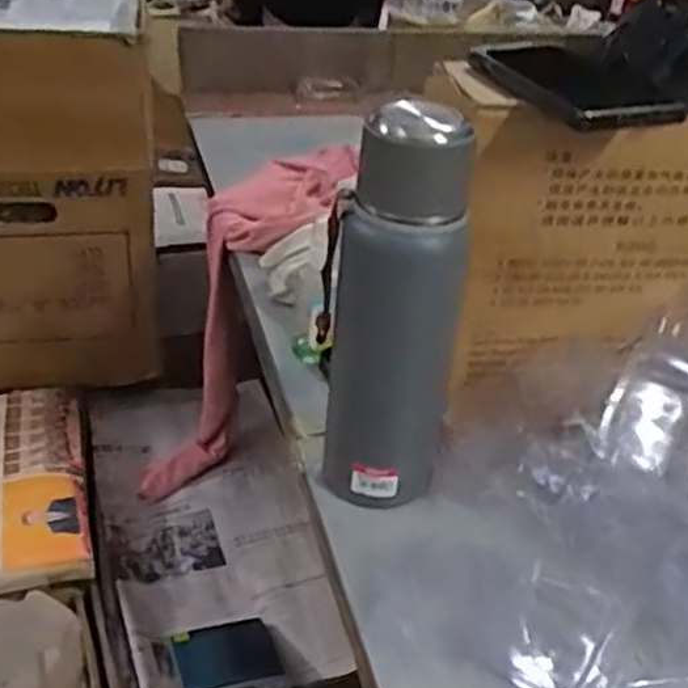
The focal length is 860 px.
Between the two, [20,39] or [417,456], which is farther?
[20,39]

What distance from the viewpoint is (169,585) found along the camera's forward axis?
1023 mm

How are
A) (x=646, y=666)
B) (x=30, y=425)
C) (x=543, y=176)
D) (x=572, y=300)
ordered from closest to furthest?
(x=646, y=666)
(x=543, y=176)
(x=572, y=300)
(x=30, y=425)

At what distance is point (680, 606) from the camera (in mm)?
524

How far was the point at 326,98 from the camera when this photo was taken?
1.66 metres

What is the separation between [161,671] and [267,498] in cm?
30.7

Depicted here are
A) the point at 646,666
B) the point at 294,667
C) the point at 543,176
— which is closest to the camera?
the point at 646,666

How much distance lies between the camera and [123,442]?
4.073 ft

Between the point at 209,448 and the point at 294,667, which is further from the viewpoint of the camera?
the point at 209,448

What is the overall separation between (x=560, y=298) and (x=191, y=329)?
0.86 metres

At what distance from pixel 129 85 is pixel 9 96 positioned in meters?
0.13

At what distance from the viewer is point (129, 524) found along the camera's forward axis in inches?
43.08

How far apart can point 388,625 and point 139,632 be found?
0.51 m

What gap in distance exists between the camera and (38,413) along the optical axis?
1154 millimetres

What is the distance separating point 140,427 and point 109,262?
259 mm

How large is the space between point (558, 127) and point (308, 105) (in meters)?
1.04

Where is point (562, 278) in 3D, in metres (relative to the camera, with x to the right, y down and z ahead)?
(0.166, -0.049, 0.648)

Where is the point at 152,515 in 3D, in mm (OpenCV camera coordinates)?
(-250, 225, 1117)

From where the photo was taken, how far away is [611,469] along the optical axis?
1.922 feet

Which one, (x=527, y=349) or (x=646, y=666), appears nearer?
(x=646, y=666)

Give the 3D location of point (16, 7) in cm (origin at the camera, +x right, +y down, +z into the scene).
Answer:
(-40.7, -41.8, 109.0)

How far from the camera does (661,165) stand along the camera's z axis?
0.61 metres

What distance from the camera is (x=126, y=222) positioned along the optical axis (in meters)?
1.11
